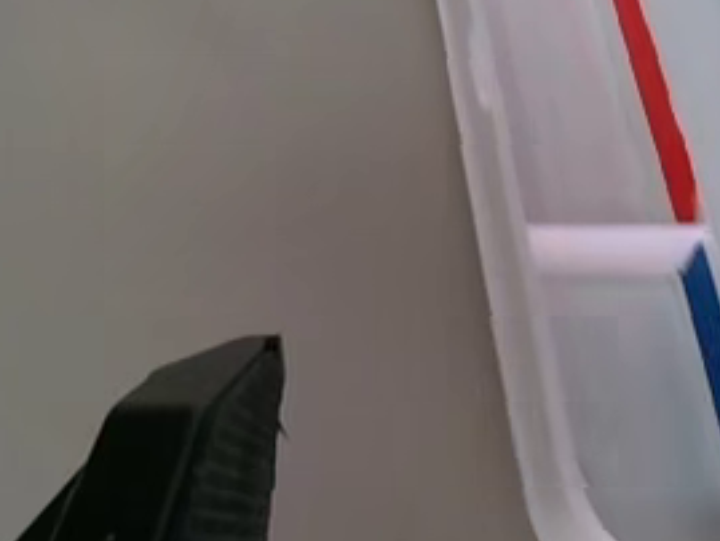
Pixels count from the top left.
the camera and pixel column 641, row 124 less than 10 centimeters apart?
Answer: no
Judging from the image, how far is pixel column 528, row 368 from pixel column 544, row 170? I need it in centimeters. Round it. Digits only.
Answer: 6
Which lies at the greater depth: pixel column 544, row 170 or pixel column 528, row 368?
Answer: pixel column 544, row 170
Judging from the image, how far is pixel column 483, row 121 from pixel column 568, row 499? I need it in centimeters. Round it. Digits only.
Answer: 9
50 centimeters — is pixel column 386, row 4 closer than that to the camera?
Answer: yes
